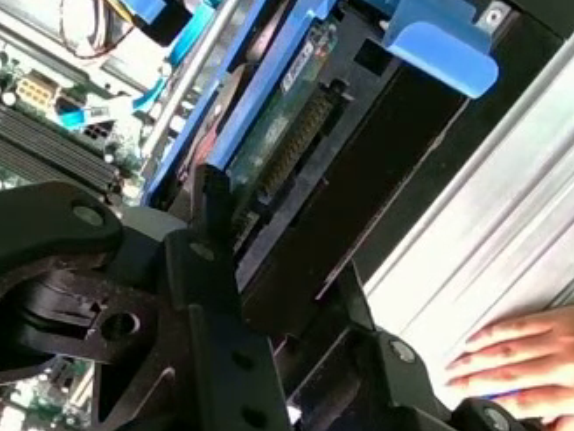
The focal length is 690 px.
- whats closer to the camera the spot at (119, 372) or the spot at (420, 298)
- the spot at (119, 372)
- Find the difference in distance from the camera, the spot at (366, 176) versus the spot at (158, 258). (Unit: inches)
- ~0.8 inches
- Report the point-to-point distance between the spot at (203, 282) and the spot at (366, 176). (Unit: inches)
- ~1.7 inches
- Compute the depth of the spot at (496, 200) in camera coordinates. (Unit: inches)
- ~18.6 inches
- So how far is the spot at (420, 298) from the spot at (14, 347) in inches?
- ~16.5 inches
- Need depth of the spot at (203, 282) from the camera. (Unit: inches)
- ~4.2 inches
